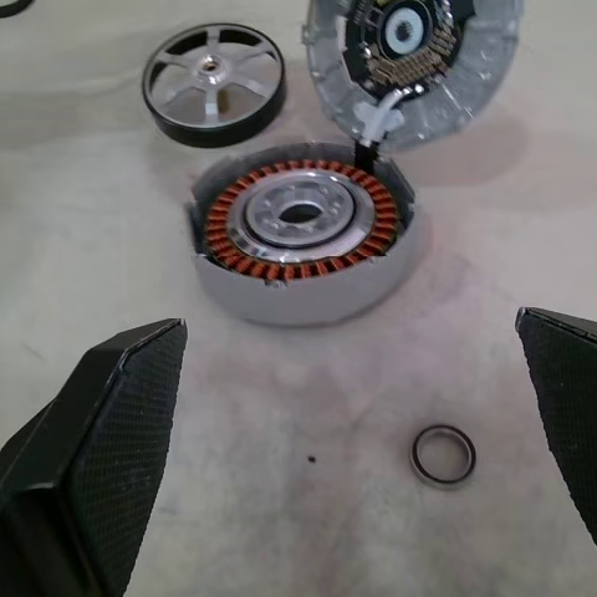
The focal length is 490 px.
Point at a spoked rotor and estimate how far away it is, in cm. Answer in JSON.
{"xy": [214, 83], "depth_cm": 28.2}
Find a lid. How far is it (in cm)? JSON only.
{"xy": [414, 56], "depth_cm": 19.5}
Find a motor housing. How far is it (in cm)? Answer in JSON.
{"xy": [304, 241], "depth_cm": 18.9}
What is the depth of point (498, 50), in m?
0.173
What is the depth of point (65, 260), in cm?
23.7
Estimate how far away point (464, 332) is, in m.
0.186
